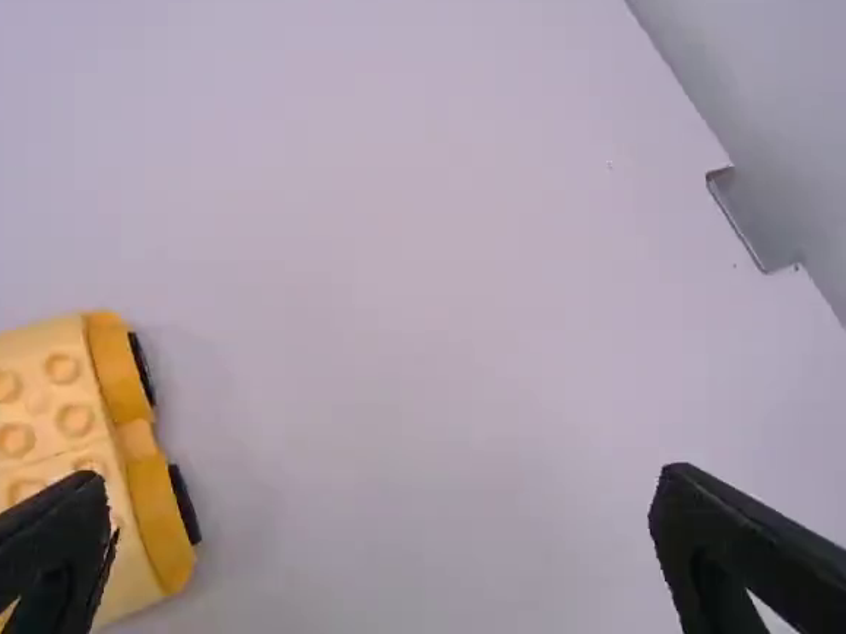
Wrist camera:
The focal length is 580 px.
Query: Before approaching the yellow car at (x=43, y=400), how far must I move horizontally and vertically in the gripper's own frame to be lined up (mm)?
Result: left 98 mm, down 27 mm
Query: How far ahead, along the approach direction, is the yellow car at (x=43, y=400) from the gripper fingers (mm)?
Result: approx. 63 mm
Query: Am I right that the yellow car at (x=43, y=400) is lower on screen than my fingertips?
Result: no
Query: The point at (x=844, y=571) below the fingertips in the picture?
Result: yes
